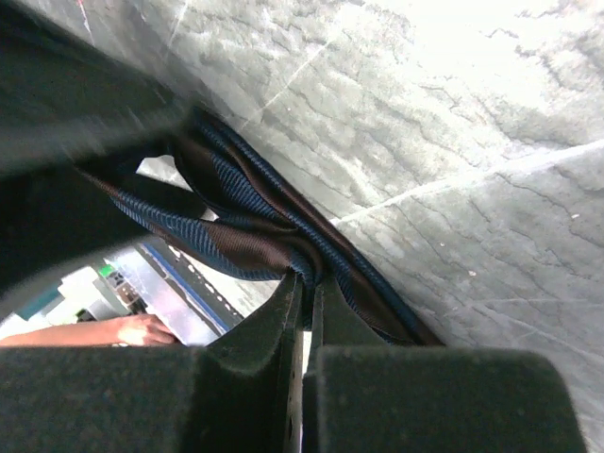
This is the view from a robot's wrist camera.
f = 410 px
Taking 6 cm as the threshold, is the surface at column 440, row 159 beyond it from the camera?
Yes.
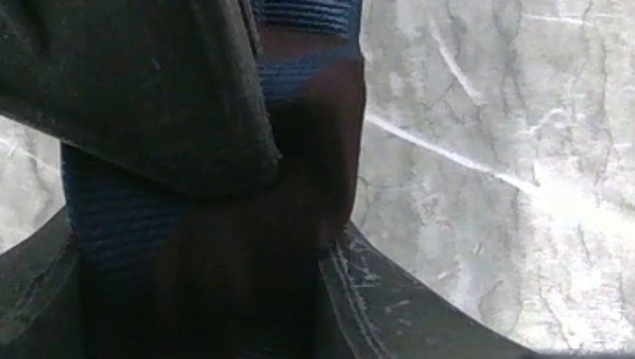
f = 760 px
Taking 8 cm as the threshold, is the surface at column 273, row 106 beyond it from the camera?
Yes.
